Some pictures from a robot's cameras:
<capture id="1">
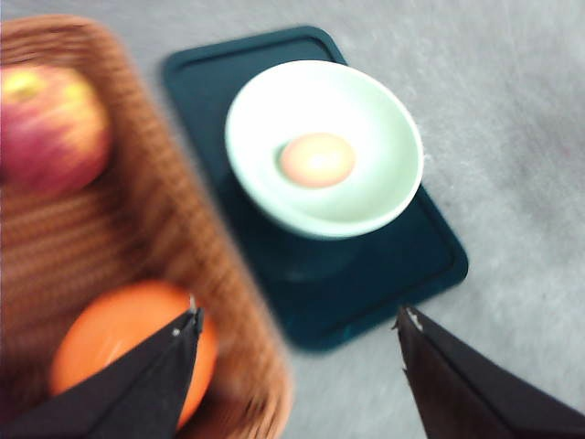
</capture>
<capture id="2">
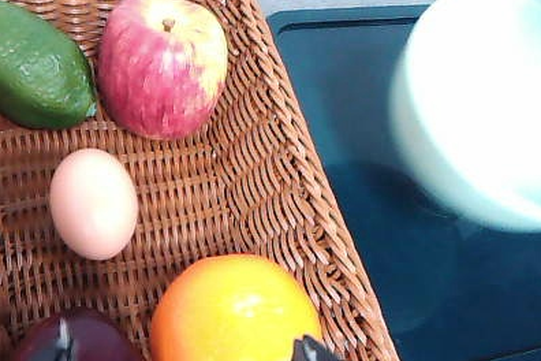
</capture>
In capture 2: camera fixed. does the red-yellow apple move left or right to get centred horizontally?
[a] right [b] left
[a]
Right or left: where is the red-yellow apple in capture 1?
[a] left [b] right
[a]
